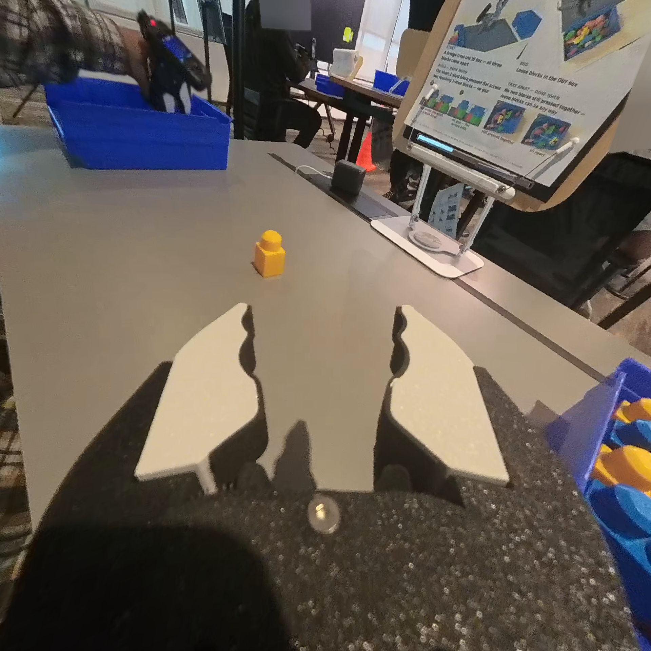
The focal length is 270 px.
(1) Next: the surface at (136, 78) or the stand at (468, 174), which is closer to the camera?
a: the surface at (136, 78) b: the stand at (468, 174)
Solution: b
(2) Tell me how far into the scene the small black box at (348, 178) sits, measured from the camera.
a: 1401 millimetres b: 2812 millimetres c: 697 millimetres
Solution: c
(3) Is the blue bin at (582, 433) further away from the camera than the grey table at (123, 253)?
a: No b: Yes
Solution: a
(4) For this image, determine the depth of the surface at (153, 233).
a: 410 millimetres b: 236 millimetres
Solution: a
